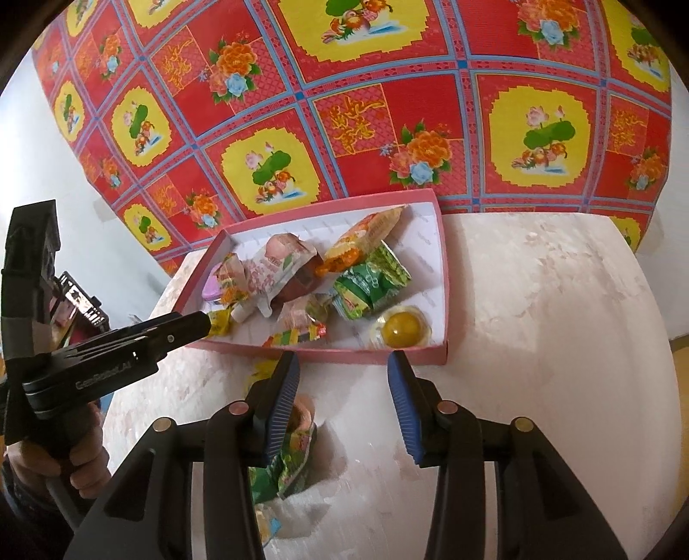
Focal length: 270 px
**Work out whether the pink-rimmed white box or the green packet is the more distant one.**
The pink-rimmed white box

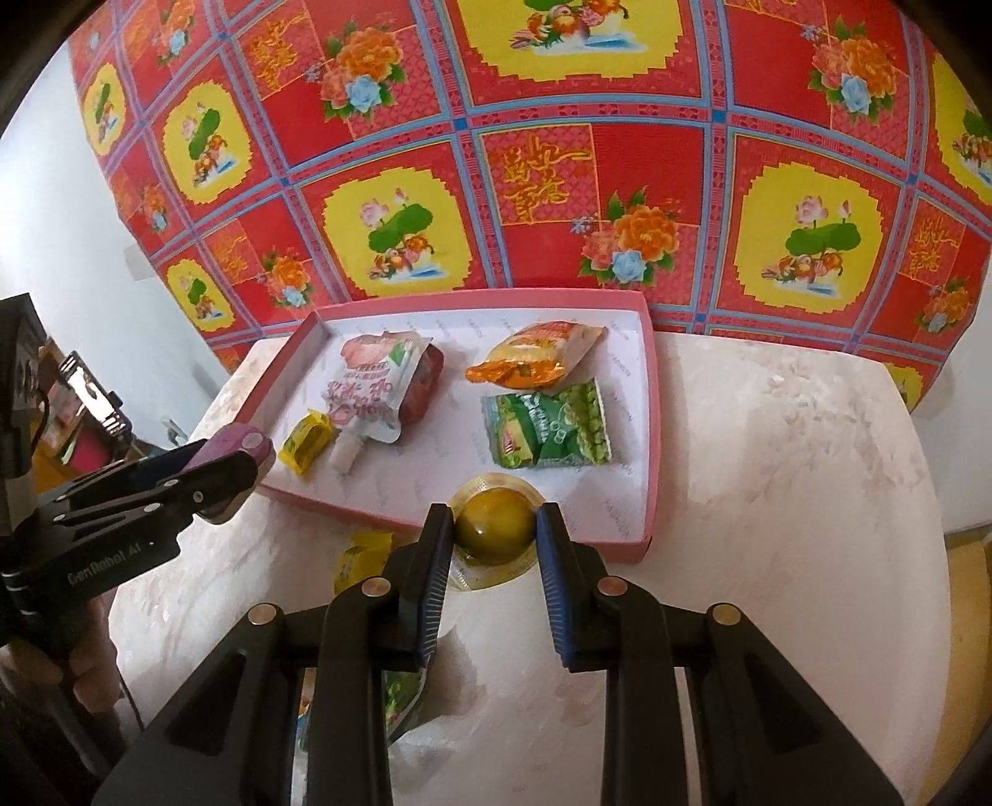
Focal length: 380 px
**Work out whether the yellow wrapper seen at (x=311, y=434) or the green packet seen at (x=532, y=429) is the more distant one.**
The yellow wrapper

